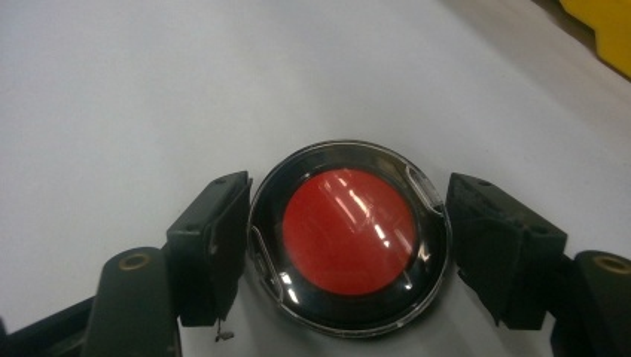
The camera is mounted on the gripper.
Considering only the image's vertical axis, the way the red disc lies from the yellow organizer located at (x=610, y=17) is down.
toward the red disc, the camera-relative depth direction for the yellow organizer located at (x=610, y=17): closer
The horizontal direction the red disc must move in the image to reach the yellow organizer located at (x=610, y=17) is right.
